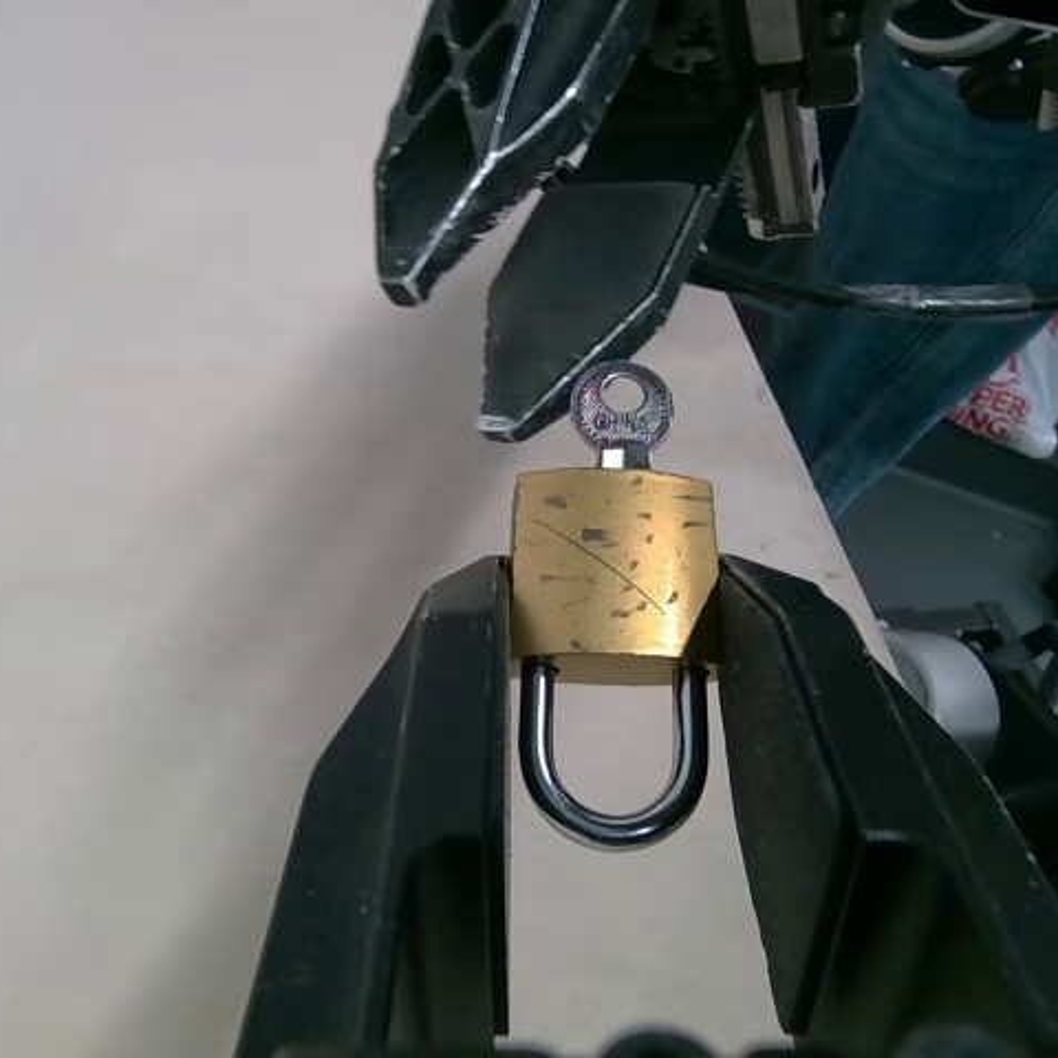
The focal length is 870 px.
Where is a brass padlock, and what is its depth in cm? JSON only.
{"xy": [611, 538], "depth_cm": 9.6}
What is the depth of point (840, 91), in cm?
13.7
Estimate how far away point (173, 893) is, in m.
0.168
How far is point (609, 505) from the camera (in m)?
0.098
